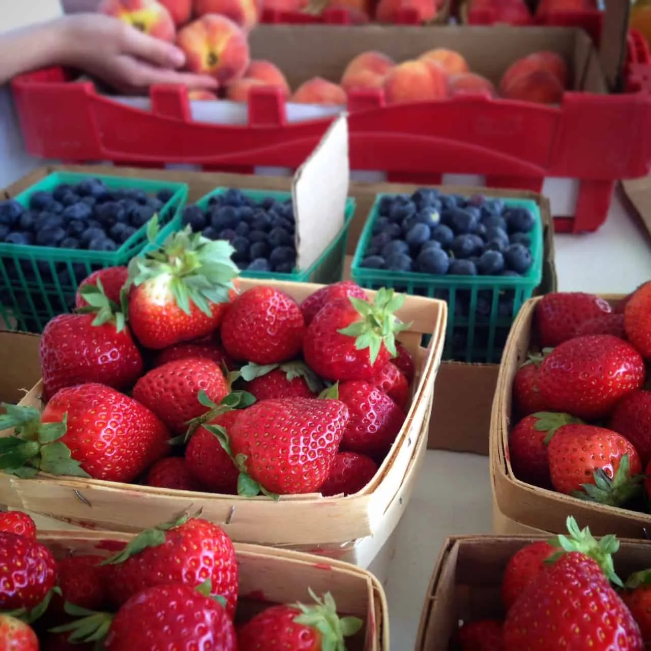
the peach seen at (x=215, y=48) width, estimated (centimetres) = 6
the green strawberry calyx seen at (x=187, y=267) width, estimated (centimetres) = 4
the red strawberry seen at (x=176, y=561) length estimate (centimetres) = 5
